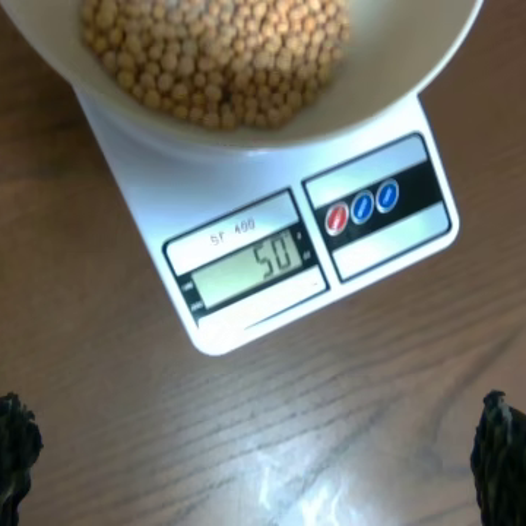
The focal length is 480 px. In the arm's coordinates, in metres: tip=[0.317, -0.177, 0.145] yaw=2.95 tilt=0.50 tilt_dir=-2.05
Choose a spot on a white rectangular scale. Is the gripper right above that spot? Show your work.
White rectangular scale: pixel (276, 228)
Going straight down, the gripper lands at: (212, 339)
Gap right in the picture ≈ 0.030 m
Gap up in the picture ≈ 0.055 m
Picture right, in the arm's axes = (cos(yaw), sin(yaw)) = (cos(2.95), sin(2.95)) = (-0.982, 0.190)
Picture up, in the arm's axes = (-sin(yaw), cos(yaw)) = (-0.190, -0.982)
Move = gap right × picture right + gap up × picture up = 0.030 × (-0.982, 0.190) + 0.055 × (-0.190, -0.982) = (-0.040, -0.048) m
Goal = tip + move = (0.317, -0.177) + (-0.040, -0.048) = (0.277, -0.225) m
Distance to move = √((-0.040)² + (-0.048)²) = 0.062 m
Lined up (within 0.02 m)? 0.062 ≥ 0.02, so no
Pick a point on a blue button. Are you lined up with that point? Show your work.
Blue button: pixel (387, 195)
Going straight down, the gripper lands at: (212, 339)
Gap right in the picture ≈ 0.087 m
Gap up in the picture ≈ 0.074 m
Picture right, in the arm's axes = (cos(yaw), sin(yaw)) = (cos(2.95), sin(2.95)) = (-0.982, 0.190)
Picture up, in the arm's axes = (-sin(yaw), cos(yaw)) = (-0.190, -0.982)
Move = gap right × picture right + gap up × picture up = 0.087 × (-0.982, 0.190) + 0.074 × (-0.190, -0.982) = (-0.099, -0.056) m
Goal = tip + move = (0.317, -0.177) + (-0.099, -0.056) = (0.218, -0.233) m
Distance to move = √((-0.099)² + (-0.056)²) = 0.114 m
Lined up (within 0.02 m)? 0.114 ≥ 0.02, so no
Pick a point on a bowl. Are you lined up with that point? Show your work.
Bowl: pixel (409, 31)
Going straight down, the gripper lands at: (212, 339)
Gap right in the picture ≈ 0.069 m
Gap up in the picture ≈ 0.126 m
Picture right, in the arm's axes = (cos(yaw), sin(yaw)) = (cos(2.95), sin(2.95)) = (-0.982, 0.190)
Picture up, in the arm's axes = (-sin(yaw), cos(yaw)) = (-0.190, -0.982)
Move = gap right × picture right + gap up × picture up = 0.069 × (-0.982, 0.190) + 0.126 × (-0.190, -0.982) = (-0.092, -0.111) m
Goal = tip + move = (0.317, -0.177) + (-0.092, -0.111) = (0.225, -0.288) m
Distance to move = √((-0.092)² + (-0.111)²) = 0.144 m
Lined up (within 0.02 m)? 0.144 ≥ 0.02, so no
